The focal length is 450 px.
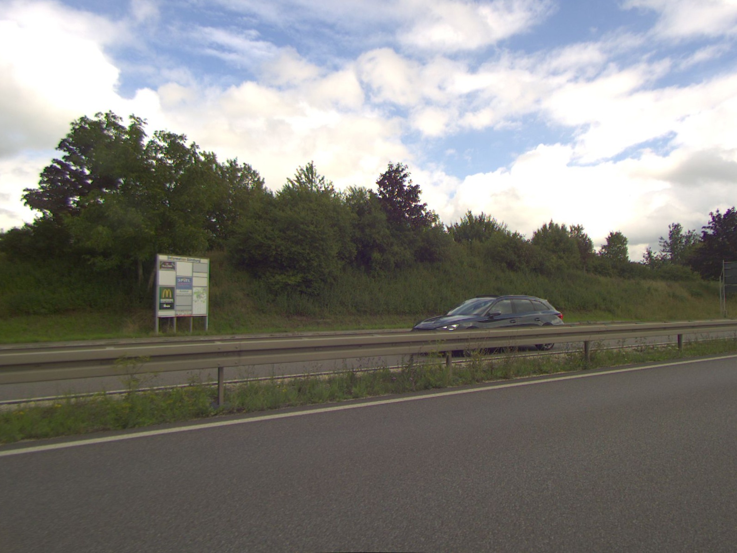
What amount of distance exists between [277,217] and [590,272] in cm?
3261

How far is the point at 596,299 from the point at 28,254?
39886 millimetres

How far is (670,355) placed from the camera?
1012 cm

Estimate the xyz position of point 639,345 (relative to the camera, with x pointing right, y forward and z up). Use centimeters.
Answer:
(744, 1235, -183)

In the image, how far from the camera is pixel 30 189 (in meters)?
22.1

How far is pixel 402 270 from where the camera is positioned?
33128 mm

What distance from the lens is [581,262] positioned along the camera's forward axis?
1749 inches

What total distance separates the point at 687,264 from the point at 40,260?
5986 centimetres

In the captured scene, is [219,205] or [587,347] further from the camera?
[219,205]

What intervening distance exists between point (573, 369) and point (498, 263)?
32.2 meters

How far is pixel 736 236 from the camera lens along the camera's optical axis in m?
47.4

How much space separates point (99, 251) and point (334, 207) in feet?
43.4

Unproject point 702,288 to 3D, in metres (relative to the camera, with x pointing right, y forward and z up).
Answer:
(36.21, 48.77, -1.25)

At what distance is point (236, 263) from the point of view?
27.7m

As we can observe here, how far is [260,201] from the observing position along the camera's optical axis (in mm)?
28130

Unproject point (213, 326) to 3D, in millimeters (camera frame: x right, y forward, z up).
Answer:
(-7270, 21434, -2282)

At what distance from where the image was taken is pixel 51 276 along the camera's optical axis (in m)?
20.8

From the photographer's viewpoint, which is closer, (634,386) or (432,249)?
(634,386)

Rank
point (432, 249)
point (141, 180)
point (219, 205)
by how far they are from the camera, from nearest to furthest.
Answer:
point (141, 180)
point (219, 205)
point (432, 249)

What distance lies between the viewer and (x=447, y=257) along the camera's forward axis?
38459 mm

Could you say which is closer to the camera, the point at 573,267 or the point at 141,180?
the point at 141,180

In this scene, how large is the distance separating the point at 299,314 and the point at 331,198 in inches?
359

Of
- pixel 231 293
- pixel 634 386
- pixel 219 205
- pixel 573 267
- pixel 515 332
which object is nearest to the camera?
pixel 634 386
